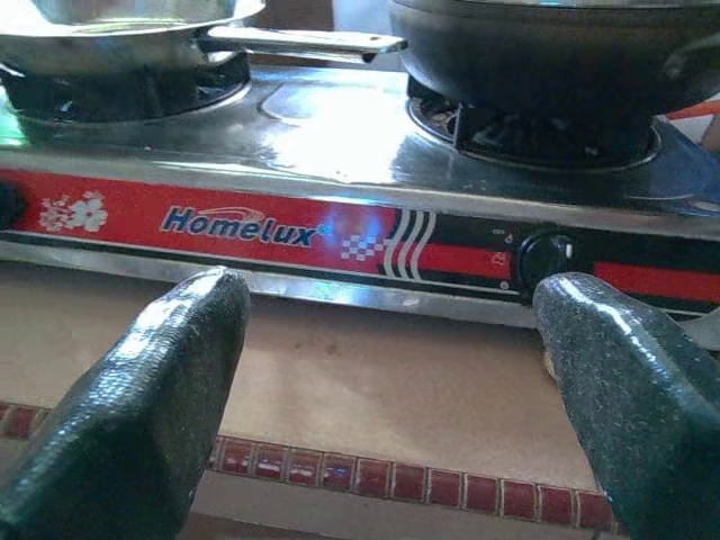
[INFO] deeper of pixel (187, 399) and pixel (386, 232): Pixel (386, 232)
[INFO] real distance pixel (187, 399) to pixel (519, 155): 321 mm
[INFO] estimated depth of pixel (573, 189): 304 mm
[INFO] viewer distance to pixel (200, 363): 74 mm
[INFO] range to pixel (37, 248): 335 mm
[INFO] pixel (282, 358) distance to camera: 303 mm
